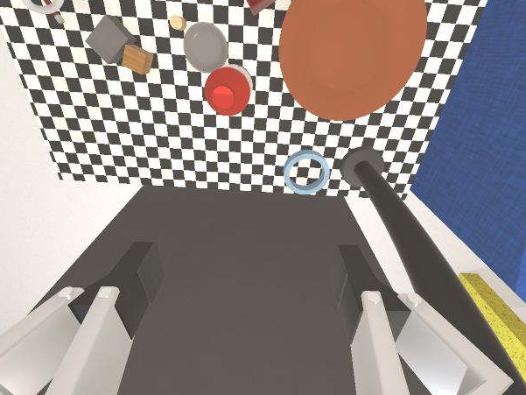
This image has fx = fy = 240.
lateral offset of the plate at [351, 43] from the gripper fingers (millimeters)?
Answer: 154 millimeters right or so.
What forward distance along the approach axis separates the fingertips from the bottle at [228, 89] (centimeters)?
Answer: Roughly 26.4 centimeters.
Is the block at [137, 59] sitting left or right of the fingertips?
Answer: It's left for the block at [137, 59].
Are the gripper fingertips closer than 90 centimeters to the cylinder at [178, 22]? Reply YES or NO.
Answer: YES.
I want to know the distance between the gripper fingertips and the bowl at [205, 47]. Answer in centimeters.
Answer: Estimated at 42.3 centimeters.
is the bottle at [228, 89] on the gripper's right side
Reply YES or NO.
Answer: NO.
